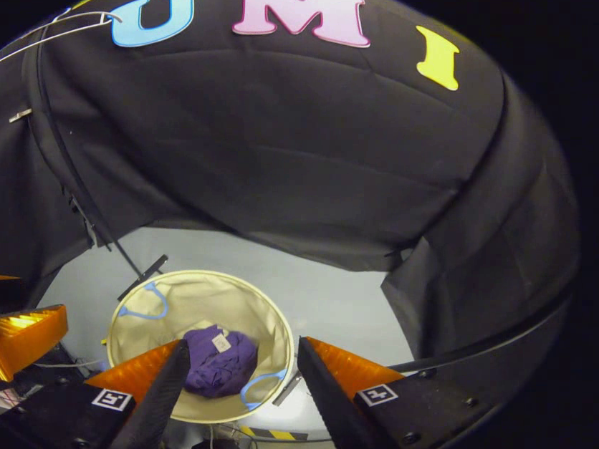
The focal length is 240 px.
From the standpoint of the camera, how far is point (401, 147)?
635 mm

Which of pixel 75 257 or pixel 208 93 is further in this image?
pixel 75 257

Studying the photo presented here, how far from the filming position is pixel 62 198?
644 millimetres

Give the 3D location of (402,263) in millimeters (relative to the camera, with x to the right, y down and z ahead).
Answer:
(425, 162, 856)

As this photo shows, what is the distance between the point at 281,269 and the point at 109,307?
2.802 feet

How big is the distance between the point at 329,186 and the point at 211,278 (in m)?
0.488

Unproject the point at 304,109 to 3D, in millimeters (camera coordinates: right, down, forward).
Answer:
(33, -348, 546)

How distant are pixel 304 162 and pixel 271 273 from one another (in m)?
0.490

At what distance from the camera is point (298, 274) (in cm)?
87.9

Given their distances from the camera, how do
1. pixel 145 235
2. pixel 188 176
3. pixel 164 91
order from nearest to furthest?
pixel 164 91 → pixel 188 176 → pixel 145 235

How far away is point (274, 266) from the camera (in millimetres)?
893

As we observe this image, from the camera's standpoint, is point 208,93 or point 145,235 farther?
point 145,235

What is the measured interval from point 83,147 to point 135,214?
1.465 ft

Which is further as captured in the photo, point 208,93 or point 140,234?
point 140,234

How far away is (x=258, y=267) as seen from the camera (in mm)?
885

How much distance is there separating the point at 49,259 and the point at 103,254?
380mm

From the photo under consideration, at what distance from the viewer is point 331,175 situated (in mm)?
698

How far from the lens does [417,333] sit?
0.724m

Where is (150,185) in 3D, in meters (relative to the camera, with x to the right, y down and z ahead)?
(-0.606, -0.200, 0.799)

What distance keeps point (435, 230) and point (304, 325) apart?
625 mm

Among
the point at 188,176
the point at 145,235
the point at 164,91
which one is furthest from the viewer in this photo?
the point at 145,235

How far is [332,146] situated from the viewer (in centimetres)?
63.2

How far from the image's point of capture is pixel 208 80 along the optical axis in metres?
0.467
